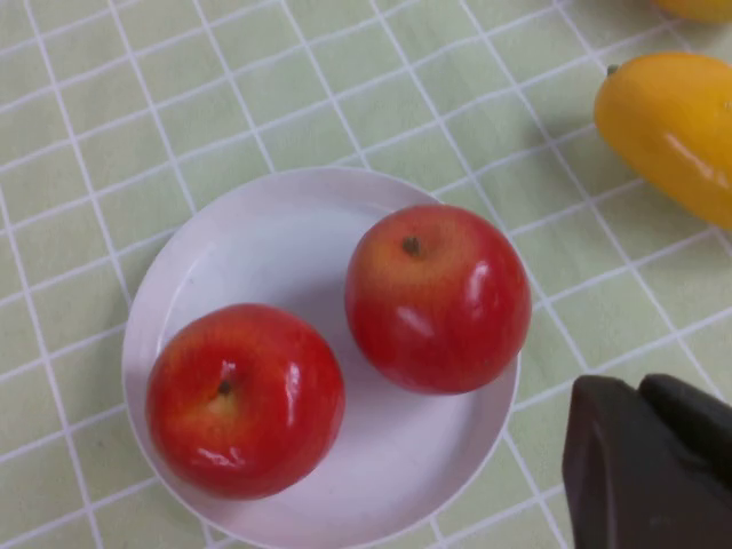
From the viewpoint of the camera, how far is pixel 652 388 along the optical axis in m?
0.106

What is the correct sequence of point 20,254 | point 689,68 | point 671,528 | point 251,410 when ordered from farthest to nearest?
point 20,254, point 689,68, point 251,410, point 671,528

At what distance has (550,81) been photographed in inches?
15.07

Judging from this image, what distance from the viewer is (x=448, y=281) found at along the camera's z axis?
25.9 centimetres

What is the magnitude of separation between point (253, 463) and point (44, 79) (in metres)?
0.285

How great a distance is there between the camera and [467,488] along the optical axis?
31.3 cm

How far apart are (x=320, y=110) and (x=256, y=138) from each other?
39mm

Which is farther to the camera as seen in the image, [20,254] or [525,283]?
[20,254]

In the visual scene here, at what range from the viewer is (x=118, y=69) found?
0.412 m

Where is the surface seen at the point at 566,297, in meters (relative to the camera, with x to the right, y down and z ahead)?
(0.100, 0.007, 0.340)

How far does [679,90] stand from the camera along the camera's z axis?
31.4 cm

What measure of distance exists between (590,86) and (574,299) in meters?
0.124

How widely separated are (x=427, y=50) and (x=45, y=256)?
24.0 centimetres

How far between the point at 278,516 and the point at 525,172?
212 mm

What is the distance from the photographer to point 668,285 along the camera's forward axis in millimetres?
337

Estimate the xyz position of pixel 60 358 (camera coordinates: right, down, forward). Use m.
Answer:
(-0.153, 0.038, 0.353)

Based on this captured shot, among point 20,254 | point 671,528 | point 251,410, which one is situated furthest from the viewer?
point 20,254

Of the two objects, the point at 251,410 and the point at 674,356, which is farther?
the point at 674,356

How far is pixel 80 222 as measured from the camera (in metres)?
0.378

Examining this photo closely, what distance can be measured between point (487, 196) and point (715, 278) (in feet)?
0.381

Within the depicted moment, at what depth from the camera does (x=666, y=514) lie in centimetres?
7.1

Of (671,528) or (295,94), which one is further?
(295,94)

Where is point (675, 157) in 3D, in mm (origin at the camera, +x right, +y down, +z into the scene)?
(139, -56, 309)
